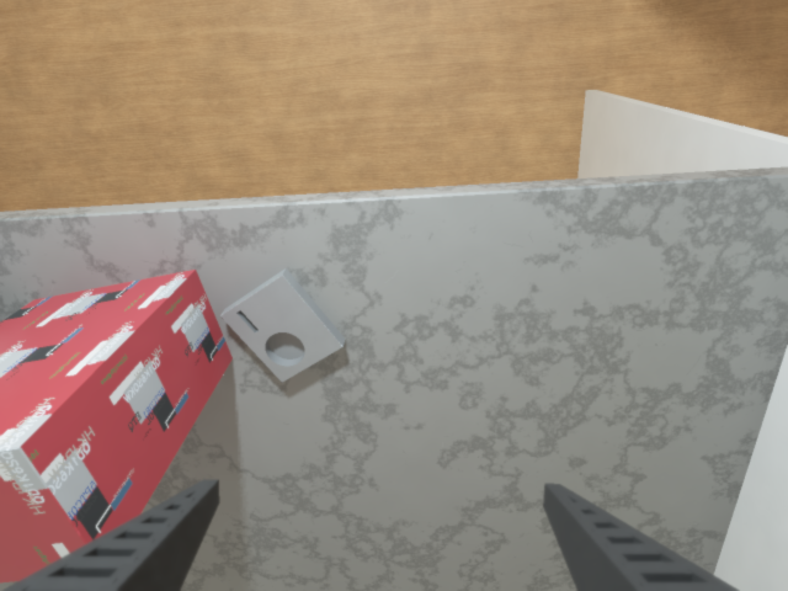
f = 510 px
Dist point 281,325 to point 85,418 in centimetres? 20
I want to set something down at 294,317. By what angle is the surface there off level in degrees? 0
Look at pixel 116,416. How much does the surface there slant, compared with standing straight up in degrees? 0
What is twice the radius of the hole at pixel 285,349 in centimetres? 4
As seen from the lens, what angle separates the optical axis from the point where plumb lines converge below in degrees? 26
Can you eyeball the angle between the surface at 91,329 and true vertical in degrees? 0
